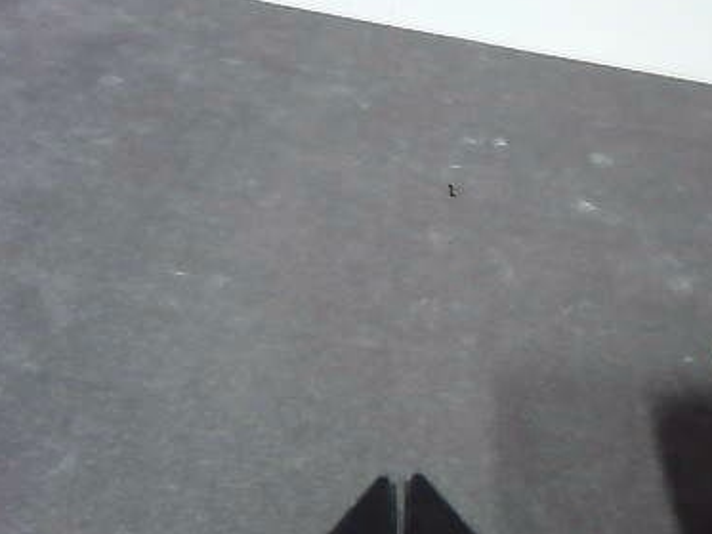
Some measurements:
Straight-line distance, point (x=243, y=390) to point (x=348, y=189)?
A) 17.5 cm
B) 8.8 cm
A

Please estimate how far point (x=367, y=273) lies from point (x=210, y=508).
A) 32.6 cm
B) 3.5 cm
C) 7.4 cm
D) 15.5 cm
D

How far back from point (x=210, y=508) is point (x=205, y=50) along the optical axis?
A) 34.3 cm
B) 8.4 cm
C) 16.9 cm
A

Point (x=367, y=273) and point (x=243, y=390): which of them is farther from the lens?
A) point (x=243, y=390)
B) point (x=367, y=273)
B

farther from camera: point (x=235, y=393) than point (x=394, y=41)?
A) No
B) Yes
A

